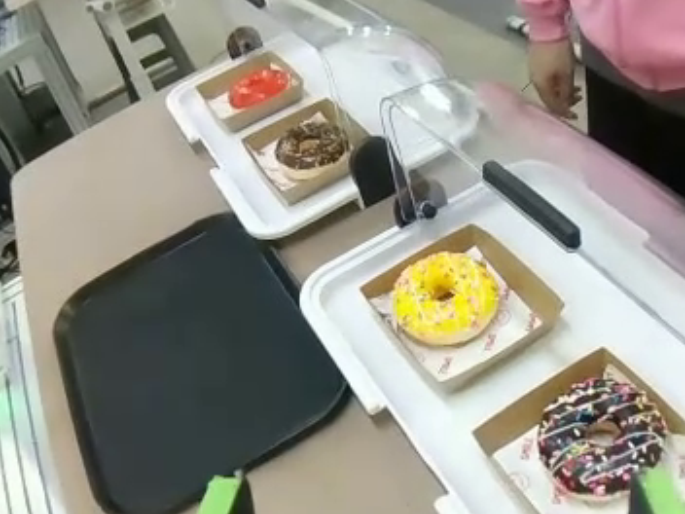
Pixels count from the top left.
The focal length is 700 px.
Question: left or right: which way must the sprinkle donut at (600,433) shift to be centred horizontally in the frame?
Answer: Left

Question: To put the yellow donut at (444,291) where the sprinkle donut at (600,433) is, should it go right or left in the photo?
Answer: Right

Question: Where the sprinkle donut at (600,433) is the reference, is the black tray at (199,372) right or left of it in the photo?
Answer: Left

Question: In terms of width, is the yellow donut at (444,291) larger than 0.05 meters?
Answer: Yes

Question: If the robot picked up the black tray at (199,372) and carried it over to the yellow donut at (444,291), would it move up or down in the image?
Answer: Up

